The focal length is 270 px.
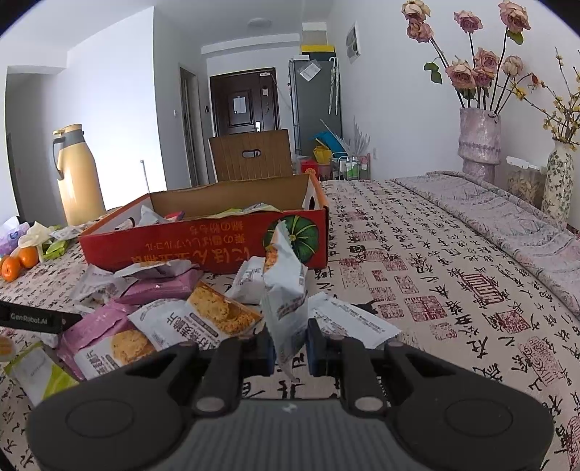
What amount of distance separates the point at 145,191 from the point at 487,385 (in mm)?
3170

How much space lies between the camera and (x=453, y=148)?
2.797 ft

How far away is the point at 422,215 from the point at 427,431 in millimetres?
472

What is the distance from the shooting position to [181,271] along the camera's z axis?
253 mm

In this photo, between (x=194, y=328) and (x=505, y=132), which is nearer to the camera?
(x=194, y=328)

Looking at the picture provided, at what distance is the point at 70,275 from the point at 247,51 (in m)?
4.941

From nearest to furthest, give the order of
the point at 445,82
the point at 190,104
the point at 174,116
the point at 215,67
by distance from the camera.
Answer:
the point at 445,82
the point at 174,116
the point at 190,104
the point at 215,67

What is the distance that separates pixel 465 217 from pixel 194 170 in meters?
3.801

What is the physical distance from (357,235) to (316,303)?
0.613 feet

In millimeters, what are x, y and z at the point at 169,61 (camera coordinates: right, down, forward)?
(-1470, -2407, 2331)

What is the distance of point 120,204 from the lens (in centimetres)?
265.8

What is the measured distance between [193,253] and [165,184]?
2.781 metres

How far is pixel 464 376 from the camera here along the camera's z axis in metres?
0.059

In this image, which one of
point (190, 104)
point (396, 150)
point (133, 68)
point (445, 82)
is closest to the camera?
point (445, 82)

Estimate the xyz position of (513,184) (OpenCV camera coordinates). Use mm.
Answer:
(529, -182, 459)

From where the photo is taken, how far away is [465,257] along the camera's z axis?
11.42 inches

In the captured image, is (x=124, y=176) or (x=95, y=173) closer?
(x=95, y=173)

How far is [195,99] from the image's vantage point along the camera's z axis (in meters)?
3.429

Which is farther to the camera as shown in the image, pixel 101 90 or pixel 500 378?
pixel 101 90

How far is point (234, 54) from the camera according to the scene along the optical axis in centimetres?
362.0

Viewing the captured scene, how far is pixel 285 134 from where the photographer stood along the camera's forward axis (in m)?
1.242

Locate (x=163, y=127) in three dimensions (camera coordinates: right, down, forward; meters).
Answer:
(-1.403, -1.470, 2.457)

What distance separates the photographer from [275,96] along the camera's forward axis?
4102 mm
